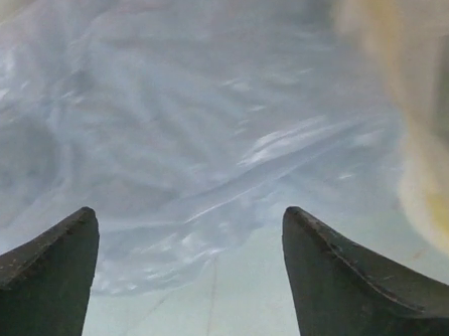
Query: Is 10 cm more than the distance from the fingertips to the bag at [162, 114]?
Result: no
